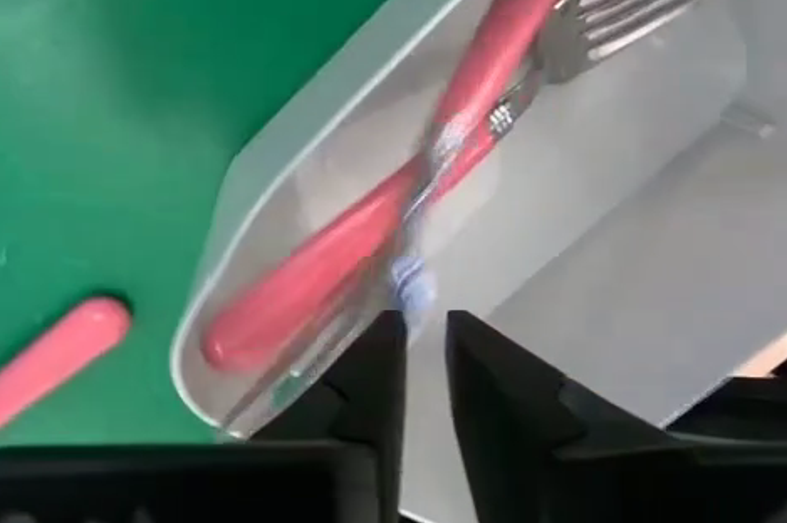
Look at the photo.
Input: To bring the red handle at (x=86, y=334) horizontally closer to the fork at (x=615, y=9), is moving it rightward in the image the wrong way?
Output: No.
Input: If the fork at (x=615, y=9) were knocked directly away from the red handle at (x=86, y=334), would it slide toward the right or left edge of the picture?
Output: Right.
